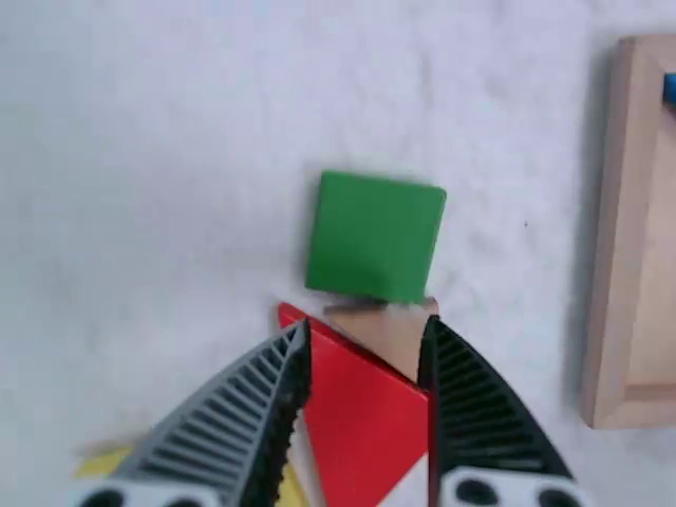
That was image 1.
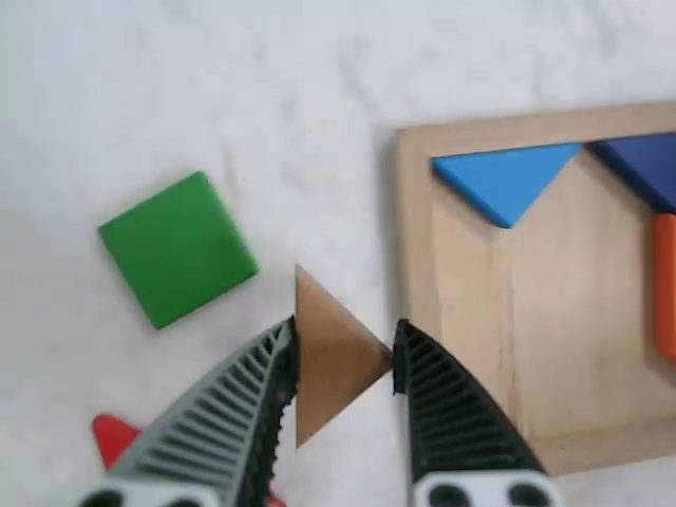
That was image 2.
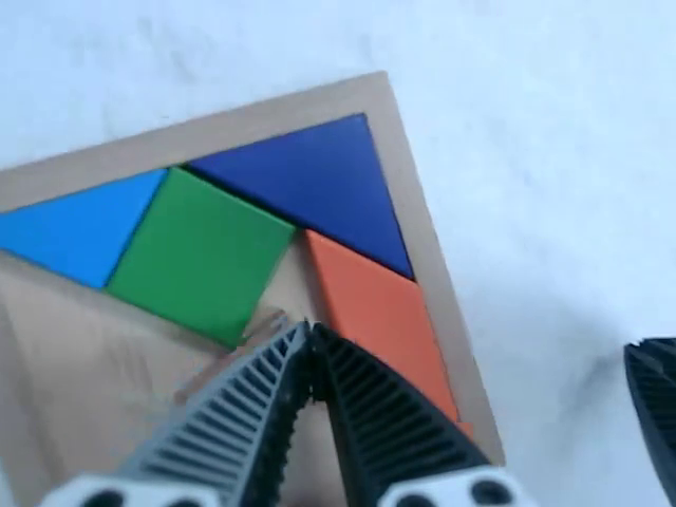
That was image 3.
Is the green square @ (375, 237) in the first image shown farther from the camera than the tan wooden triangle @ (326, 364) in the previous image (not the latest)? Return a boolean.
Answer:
True
